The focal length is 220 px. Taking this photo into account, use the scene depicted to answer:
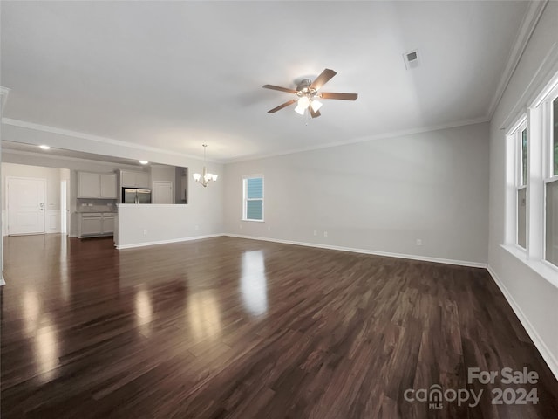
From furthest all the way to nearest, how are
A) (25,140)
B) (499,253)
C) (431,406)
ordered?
(25,140)
(499,253)
(431,406)

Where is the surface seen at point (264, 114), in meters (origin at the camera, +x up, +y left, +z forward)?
(1.66, 0.25, 3.89)

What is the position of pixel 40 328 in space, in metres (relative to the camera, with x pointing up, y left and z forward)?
(-1.09, 2.18, 2.02)

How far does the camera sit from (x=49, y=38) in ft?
6.86

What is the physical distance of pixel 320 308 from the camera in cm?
247

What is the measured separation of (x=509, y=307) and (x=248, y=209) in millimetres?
6539

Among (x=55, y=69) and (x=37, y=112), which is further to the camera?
(x=37, y=112)

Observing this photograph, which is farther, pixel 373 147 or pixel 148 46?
pixel 373 147

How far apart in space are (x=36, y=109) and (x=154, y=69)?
110 inches

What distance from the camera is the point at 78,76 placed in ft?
8.85

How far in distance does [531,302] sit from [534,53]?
2.14 meters

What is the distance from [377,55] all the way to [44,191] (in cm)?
1152

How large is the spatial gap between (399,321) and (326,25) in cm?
284

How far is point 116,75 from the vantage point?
268 centimetres

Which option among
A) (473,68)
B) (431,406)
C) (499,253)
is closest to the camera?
(431,406)

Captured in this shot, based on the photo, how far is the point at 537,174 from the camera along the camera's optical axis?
6.68 ft

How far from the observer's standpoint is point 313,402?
128 cm

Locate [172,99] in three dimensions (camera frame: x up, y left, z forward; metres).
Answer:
(1.64, 1.59, 3.28)

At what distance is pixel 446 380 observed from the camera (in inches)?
57.2

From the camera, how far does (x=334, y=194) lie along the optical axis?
570cm

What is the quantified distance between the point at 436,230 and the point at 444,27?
11.8 feet

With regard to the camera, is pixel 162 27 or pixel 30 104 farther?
pixel 30 104

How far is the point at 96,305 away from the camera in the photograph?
2488 mm
